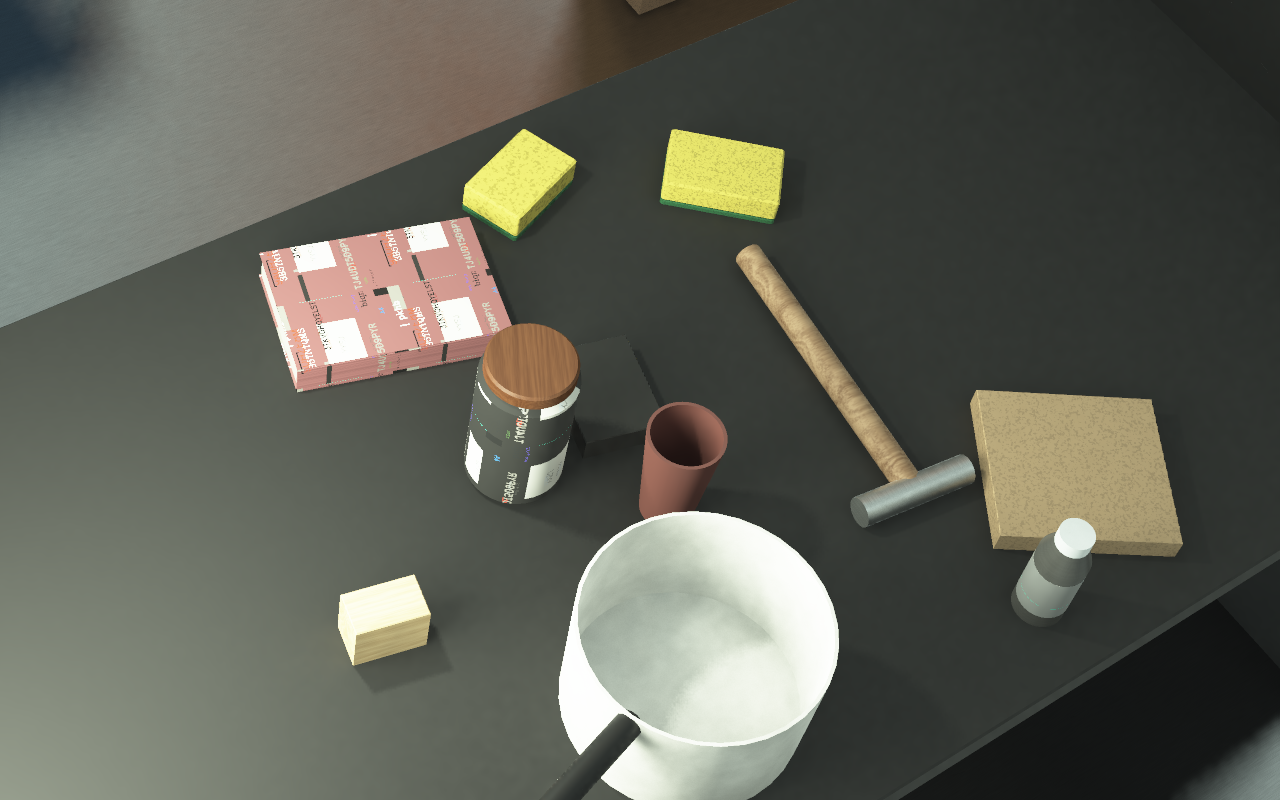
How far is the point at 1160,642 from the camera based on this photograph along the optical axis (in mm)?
2570

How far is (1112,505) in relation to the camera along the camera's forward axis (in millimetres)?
1888

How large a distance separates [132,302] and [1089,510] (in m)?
0.829

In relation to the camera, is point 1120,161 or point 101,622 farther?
point 1120,161

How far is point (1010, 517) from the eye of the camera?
1865 mm

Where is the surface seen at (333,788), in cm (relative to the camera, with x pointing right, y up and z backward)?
(-22.8, -28.9, -165.3)

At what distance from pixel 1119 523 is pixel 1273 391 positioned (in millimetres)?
248

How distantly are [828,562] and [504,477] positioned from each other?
279mm

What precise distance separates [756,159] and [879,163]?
135 millimetres

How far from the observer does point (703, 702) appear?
1.738 meters

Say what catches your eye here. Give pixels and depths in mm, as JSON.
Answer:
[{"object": "book", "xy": [382, 303], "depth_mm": 1886}, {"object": "box", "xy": [1074, 470], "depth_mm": 1904}]

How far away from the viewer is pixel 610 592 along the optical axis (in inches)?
68.94

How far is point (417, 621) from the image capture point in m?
1.698

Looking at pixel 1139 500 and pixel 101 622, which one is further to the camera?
pixel 1139 500

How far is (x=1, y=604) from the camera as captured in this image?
1700 mm

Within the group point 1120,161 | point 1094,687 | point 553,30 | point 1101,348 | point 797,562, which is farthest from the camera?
point 553,30

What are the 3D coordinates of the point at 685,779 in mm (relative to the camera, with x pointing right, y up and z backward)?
(33, -279, -1638)

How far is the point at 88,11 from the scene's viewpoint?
2.891m
